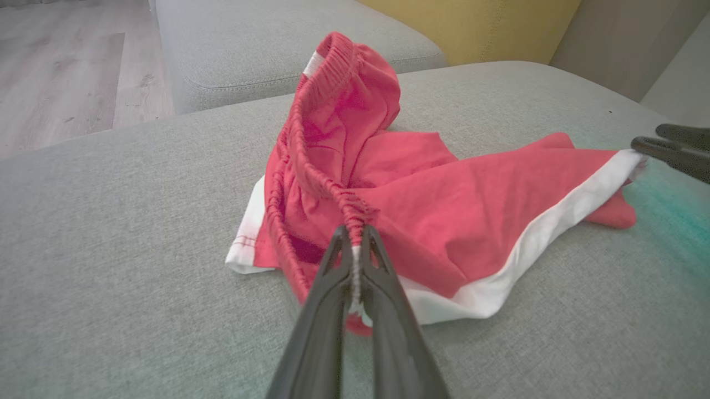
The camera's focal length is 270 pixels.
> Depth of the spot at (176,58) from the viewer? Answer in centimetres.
Roughly 49.0 centimetres.
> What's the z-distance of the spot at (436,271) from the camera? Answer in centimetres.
Roughly 12.2 centimetres.
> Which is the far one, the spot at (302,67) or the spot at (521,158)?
The spot at (302,67).
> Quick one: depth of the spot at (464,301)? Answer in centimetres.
Roughly 13.3 centimetres.
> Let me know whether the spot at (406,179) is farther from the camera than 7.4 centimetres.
Yep.
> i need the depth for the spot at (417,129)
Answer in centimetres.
Roughly 25.3 centimetres.
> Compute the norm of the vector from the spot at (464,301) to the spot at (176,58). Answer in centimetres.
Roughly 62.3 centimetres.
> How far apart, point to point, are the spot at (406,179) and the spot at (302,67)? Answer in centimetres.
Roughly 41.1 centimetres.
